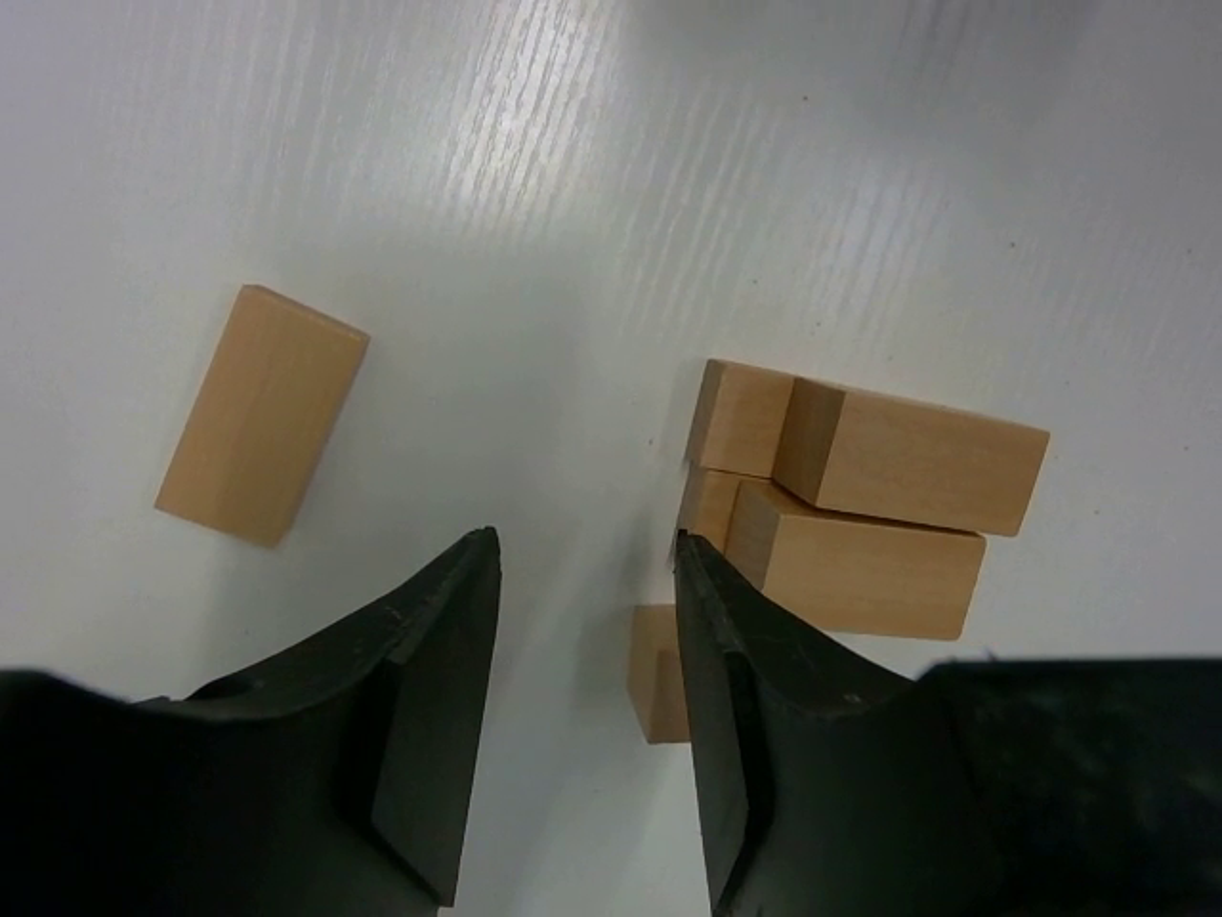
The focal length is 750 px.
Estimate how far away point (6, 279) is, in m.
0.148
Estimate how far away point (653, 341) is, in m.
0.176
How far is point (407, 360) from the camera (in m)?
0.167
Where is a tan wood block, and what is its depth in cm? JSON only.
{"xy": [655, 677], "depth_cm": 17.0}
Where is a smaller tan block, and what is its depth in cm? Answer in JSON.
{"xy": [854, 574], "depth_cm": 15.8}
